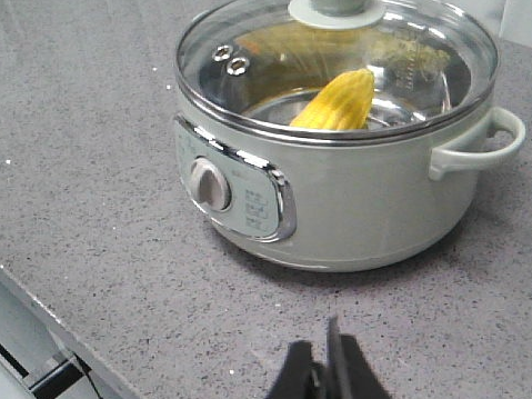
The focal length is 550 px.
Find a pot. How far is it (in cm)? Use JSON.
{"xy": [340, 167], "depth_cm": 33.9}
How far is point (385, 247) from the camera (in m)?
0.390
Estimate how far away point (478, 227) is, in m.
0.471
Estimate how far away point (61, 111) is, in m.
0.605
